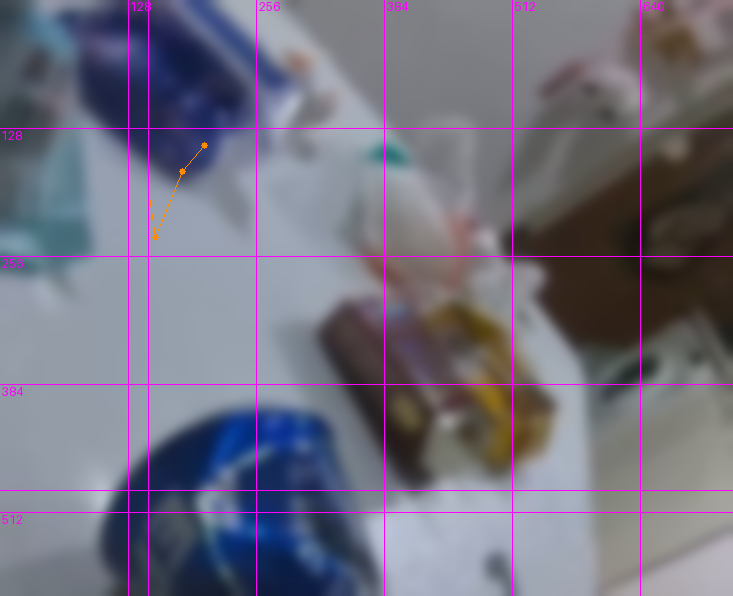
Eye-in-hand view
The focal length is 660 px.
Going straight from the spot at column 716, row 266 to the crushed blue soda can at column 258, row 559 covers 3.51 metres.
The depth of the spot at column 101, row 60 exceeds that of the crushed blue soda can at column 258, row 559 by 0.19 metres.
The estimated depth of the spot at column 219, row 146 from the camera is 0.31 metres.
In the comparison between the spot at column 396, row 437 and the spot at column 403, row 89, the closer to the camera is the spot at column 396, row 437.
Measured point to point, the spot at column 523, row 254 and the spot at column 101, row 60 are 3.16 metres apart.
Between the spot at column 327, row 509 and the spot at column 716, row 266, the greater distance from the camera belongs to the spot at column 716, row 266.
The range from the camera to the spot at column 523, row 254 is 3.31 metres.
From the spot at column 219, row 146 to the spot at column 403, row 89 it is 0.93 metres.
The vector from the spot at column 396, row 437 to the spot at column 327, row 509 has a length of 0.18 metres.
